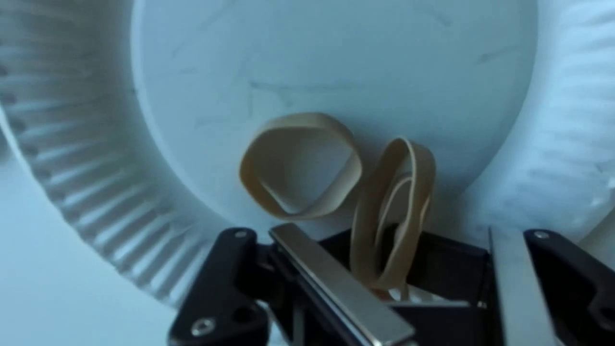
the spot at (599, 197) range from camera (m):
0.128
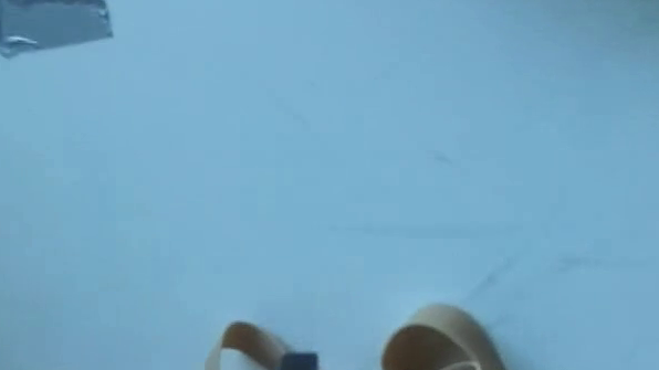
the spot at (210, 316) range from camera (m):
0.247
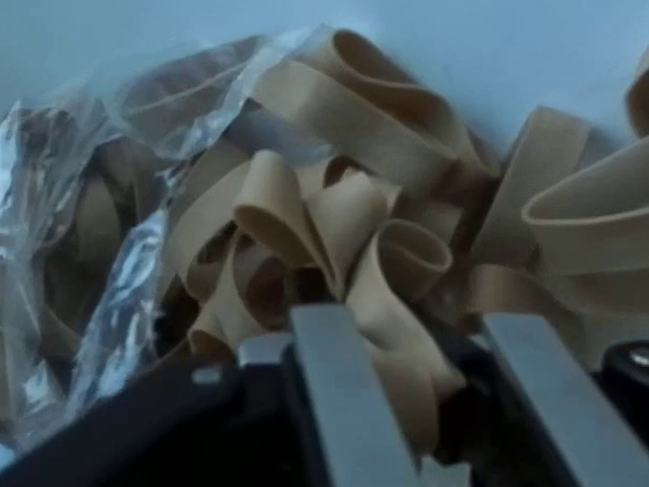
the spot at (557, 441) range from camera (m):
0.103
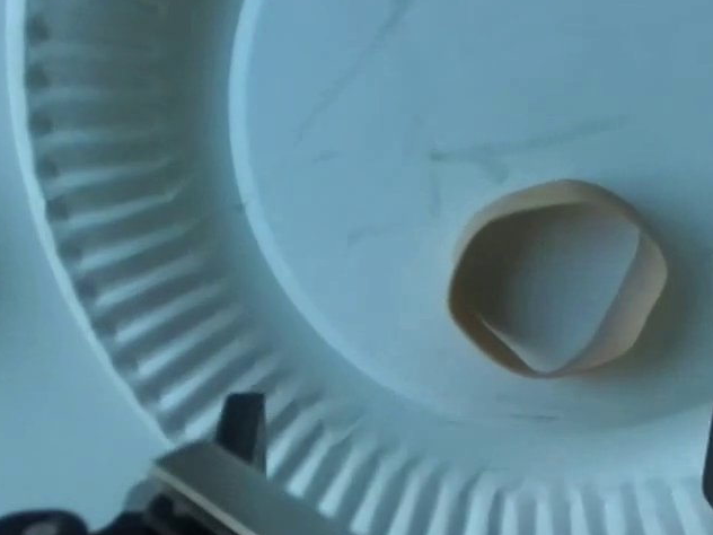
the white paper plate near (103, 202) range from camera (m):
0.183
